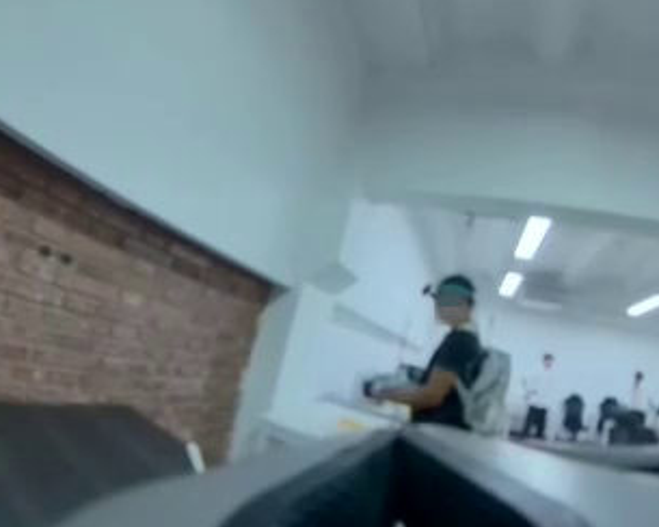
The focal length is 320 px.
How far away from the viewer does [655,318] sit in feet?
14.04

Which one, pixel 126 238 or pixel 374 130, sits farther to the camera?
pixel 374 130

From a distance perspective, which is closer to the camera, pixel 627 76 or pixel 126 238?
pixel 126 238

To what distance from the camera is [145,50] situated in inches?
33.36

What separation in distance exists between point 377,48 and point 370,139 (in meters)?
0.70

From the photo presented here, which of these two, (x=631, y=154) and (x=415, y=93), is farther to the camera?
(x=415, y=93)

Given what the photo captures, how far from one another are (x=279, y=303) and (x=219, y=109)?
1025 millimetres

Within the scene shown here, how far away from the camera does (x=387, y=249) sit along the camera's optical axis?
320.1cm

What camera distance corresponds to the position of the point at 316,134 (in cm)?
177.7

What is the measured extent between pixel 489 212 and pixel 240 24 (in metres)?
1.60

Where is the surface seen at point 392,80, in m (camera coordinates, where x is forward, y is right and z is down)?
(2.159, 0.414, -1.328)

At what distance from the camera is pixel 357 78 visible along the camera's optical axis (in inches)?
82.13

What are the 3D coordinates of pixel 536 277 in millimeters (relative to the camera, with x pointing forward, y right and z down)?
(4941, 3577, 241)

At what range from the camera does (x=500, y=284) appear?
5615mm

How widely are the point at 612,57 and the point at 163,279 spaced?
295.1 centimetres

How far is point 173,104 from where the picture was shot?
987mm

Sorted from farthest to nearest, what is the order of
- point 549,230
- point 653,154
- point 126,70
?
point 549,230 → point 653,154 → point 126,70

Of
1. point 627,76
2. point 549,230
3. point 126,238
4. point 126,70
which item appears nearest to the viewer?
point 126,70

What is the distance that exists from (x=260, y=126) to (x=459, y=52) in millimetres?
1704

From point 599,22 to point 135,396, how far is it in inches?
123.91

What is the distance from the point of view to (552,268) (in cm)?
443.7

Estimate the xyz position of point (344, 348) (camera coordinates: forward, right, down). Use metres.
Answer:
(2.911, 0.125, 0.774)

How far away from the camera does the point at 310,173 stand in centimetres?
178.4
